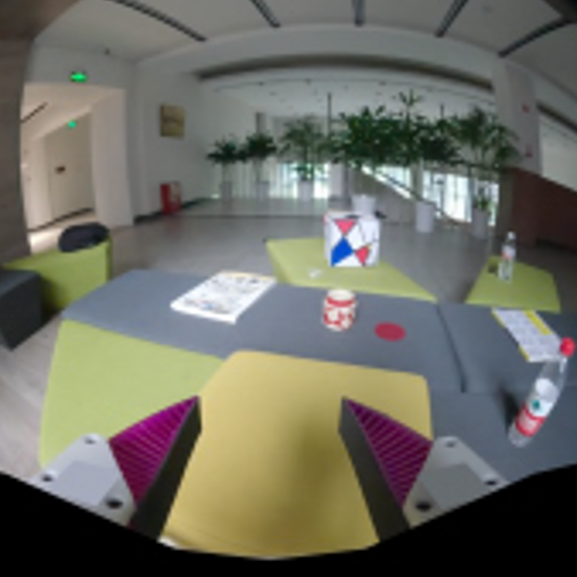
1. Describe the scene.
A gripper with two magenta-ribbed fingers faces grey, green and yellow padded surfaces in a bright indoor lounge. A patterned cup, printed papers, a bottle and a red disc rest on the grey surface, with a geometric-patterned bag or box just beyond. A row of tall potted plants stands in the background.
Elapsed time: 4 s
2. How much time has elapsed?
4 seconds have elapsed.
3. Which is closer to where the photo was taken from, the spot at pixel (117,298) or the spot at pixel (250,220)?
the spot at pixel (117,298)
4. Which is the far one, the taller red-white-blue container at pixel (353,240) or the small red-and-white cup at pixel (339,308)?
the taller red-white-blue container
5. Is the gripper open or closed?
The gripper is open, with its two fingers apart.
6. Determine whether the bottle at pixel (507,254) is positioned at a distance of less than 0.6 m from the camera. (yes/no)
no
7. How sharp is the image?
The image is rather soft and low in resolution, so fine details are blurry.
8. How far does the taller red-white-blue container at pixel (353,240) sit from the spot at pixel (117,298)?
roughly 0.98 m
